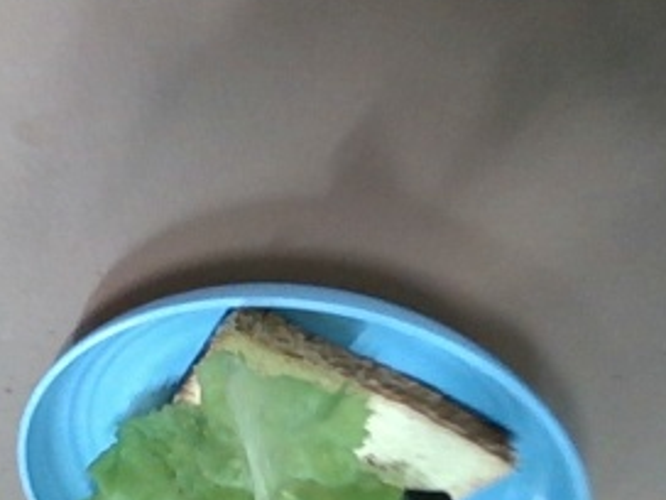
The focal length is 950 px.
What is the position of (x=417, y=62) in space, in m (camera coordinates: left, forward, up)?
(-0.022, 0.259, 0.051)

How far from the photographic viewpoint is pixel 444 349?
1.018ft

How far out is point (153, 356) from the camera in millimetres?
330

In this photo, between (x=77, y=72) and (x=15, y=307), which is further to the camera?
(x=15, y=307)

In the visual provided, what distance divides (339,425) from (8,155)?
136 mm

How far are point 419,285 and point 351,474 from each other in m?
0.07

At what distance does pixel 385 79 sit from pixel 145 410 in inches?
6.21

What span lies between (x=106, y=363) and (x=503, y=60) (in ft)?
0.56

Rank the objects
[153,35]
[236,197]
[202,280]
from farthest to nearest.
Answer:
[202,280] → [236,197] → [153,35]

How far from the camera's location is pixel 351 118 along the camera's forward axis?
0.893 feet

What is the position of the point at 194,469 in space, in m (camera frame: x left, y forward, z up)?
(0.048, 0.329, -0.075)

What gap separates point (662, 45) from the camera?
0.826 ft

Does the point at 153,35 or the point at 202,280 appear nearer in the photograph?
the point at 153,35

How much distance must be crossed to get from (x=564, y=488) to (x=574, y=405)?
27 mm

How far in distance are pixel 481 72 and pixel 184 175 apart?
9.3 cm

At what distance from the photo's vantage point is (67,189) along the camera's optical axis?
295 mm

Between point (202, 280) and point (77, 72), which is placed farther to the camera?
point (202, 280)

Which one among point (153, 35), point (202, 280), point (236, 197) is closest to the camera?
point (153, 35)

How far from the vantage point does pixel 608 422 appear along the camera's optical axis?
340 millimetres

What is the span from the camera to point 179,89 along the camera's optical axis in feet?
0.88

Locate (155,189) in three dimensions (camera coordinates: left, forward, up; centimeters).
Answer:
(5.6, 29.2, 1.9)

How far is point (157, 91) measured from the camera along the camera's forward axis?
271mm

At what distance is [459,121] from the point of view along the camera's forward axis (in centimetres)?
27.0
